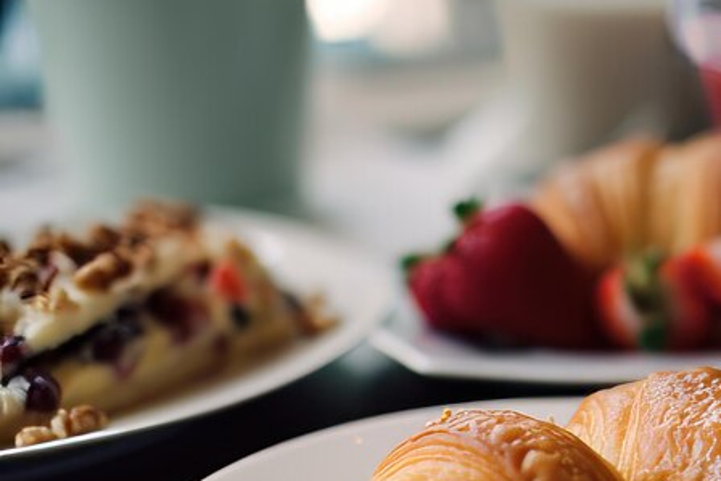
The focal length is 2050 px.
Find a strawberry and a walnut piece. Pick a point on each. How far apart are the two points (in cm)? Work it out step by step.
Strawberry: pixel (506, 282), depth ≈ 54.8 cm
Walnut piece: pixel (63, 427), depth ≈ 47.6 cm
Difference in the image plane ≈ 11.0 cm
Depth difference = 54.8 − 47.6 = 7.2 cm
Straight-line distance = √(difference in the image plane² + depth difference²) = √(11.0² + 7.2²) = 13.1 cm
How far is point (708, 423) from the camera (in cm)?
41.2
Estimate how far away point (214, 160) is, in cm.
70.9
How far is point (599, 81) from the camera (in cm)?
72.8
